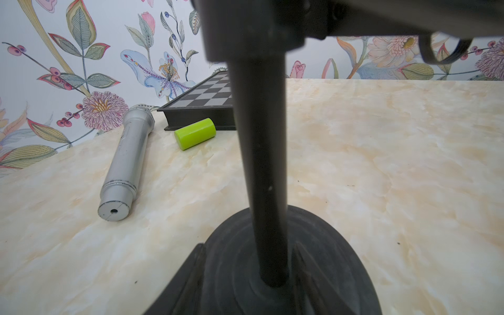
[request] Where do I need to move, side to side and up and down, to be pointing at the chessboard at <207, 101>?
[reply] Shift it 0.079 meters to the left and 0.020 meters up.
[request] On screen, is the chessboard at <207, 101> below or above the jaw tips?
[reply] In the image, the chessboard at <207, 101> is above the jaw tips.
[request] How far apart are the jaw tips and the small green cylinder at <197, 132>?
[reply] My estimate: 0.206 meters.
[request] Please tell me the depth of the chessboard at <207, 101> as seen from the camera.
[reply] I'd estimate 0.333 meters.
